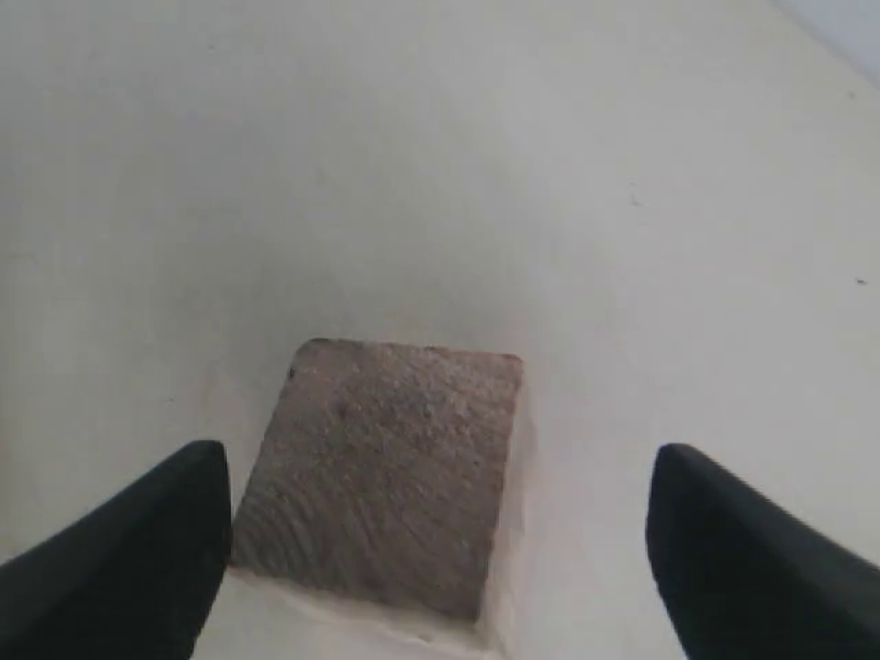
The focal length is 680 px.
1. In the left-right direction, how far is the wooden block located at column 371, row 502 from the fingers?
Left by 0.4 in
